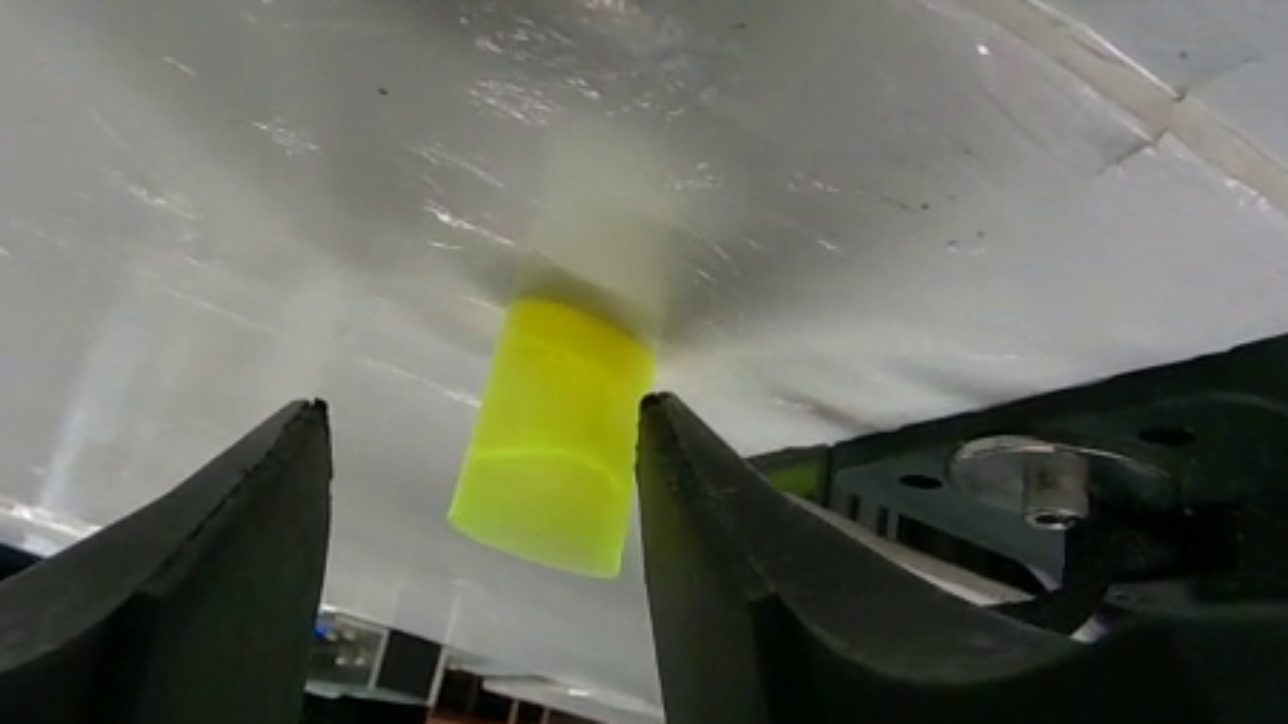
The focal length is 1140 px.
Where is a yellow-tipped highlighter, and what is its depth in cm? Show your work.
Location: (548, 476)
Opposite edges: (528, 560), (598, 318)
Size in the image = √((598 − 528)² + (560 − 318)²) = 252 px
True size ≈ 3.5 cm
Depth = focal length × true size / size in the image = 1140 × 3.5 / 252 = 15.8 cm
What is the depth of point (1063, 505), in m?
0.177
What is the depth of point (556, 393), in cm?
15.6
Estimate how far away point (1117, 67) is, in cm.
9.4
